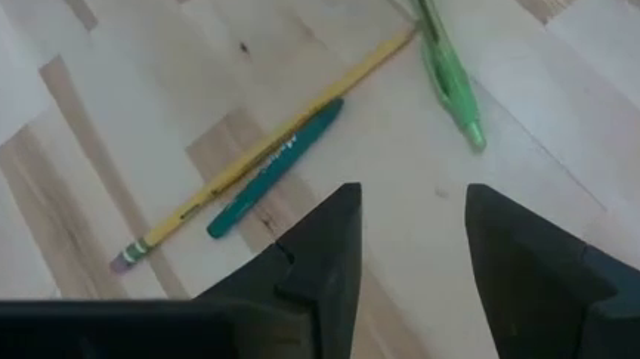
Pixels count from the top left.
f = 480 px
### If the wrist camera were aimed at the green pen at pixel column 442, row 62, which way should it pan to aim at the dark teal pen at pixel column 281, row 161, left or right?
left

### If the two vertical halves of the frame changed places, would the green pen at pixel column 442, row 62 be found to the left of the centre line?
yes

